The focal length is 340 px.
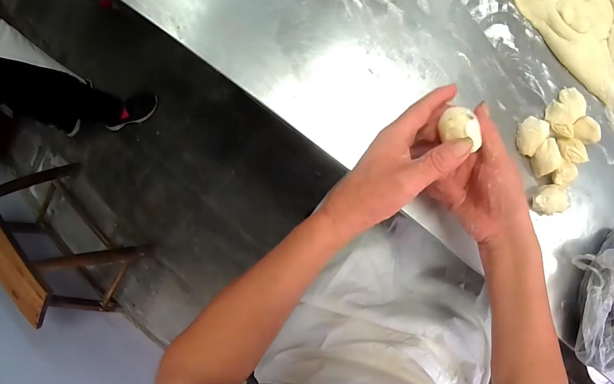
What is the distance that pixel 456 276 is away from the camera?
564 mm

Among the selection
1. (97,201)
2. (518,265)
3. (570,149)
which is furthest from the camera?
(97,201)

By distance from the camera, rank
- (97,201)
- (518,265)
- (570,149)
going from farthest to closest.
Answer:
(97,201)
(570,149)
(518,265)

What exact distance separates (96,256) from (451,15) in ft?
4.71

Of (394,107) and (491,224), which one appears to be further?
(394,107)

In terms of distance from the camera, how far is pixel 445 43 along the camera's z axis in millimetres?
389

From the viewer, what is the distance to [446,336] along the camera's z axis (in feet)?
1.45

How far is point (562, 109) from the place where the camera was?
353 millimetres

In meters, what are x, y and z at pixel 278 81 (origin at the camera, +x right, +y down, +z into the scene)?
(-0.037, -0.130, 0.389)

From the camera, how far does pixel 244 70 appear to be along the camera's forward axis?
15.36 inches

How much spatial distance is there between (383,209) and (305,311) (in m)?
0.23

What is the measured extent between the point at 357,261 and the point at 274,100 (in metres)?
0.25

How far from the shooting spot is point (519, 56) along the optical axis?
384 mm

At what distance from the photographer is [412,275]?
21.51 inches

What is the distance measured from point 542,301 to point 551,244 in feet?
0.51

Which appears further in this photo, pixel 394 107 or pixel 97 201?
pixel 97 201

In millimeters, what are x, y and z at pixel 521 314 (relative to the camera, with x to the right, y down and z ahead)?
(205, 120, 269)

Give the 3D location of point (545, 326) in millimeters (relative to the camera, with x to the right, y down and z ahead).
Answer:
(234, 134, 259)

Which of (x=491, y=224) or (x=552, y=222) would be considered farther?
(x=552, y=222)

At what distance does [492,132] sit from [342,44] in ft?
0.70

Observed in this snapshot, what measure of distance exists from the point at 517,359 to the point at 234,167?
3.644 ft

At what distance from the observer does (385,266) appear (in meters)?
0.49

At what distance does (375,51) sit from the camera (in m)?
0.39
